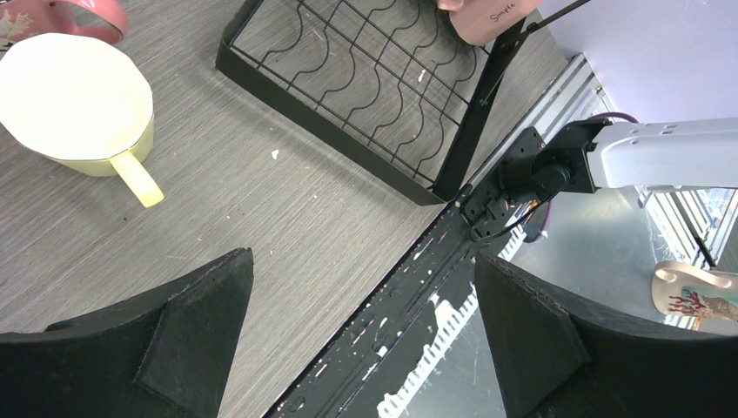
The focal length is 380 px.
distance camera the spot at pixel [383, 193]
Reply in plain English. Roughly 18.2 inches from the viewpoint.
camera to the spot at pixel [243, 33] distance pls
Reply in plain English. The spot at pixel [243, 33] sits about 15.0 inches away.
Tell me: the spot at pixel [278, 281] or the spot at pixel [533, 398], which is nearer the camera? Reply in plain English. The spot at pixel [533, 398] is nearer.
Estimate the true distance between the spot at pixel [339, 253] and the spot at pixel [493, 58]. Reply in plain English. About 13.4 inches apart.
